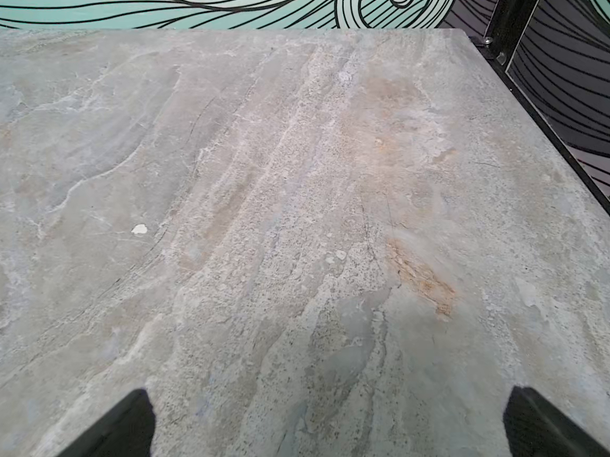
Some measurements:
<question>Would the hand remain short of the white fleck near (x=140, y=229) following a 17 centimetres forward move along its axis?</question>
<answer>No</answer>
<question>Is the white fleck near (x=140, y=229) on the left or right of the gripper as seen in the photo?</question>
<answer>Left</answer>
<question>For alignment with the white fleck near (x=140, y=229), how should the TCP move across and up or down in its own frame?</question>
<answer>11.3 centimetres to the left and 2.0 centimetres down</answer>
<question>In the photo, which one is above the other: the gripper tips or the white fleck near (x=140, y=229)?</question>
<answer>The white fleck near (x=140, y=229)</answer>
